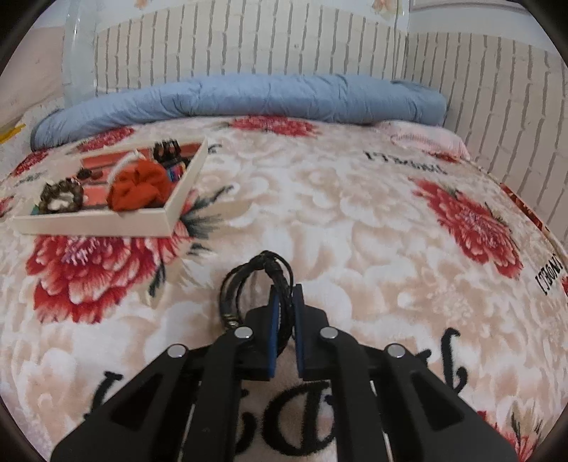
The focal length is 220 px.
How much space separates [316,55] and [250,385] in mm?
1274

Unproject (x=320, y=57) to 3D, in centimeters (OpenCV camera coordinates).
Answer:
(18.7, -91.7, 86.3)

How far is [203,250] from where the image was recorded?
0.640ft

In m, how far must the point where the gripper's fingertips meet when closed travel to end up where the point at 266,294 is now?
0.037

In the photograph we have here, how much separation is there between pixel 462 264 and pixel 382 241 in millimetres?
118

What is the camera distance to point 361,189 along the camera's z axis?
0.302 meters

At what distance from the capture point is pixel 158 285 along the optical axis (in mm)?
160

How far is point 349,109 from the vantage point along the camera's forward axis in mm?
656

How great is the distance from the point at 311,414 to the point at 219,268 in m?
0.135

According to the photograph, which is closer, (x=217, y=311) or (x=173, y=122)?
(x=217, y=311)

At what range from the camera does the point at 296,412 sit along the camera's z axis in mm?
95

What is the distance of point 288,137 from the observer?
1.528 feet

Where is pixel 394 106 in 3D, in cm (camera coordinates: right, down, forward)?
(39.8, -46.1, 62.4)

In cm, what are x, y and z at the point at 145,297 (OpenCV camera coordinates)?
(-11.5, 5.3, 14.8)

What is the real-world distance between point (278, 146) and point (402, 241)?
27.9 cm

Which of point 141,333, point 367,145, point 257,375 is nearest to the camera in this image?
point 257,375

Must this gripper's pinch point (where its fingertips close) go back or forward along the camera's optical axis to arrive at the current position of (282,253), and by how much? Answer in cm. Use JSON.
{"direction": "forward", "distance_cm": 6.5}

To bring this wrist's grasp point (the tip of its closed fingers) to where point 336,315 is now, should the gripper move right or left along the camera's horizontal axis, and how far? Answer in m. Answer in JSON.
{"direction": "right", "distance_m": 0.037}

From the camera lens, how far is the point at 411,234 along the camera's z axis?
233mm

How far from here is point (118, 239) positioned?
18.8cm

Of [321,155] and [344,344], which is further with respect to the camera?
[321,155]

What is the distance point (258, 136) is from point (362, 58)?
993 millimetres

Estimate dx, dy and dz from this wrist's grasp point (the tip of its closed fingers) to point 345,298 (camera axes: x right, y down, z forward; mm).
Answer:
(46, 15, 32)

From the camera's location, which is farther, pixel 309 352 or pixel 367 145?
pixel 367 145

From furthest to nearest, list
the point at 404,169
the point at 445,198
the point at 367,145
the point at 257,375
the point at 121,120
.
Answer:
the point at 121,120, the point at 367,145, the point at 404,169, the point at 445,198, the point at 257,375

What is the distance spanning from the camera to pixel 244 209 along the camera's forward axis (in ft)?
0.806

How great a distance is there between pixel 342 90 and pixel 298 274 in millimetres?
740
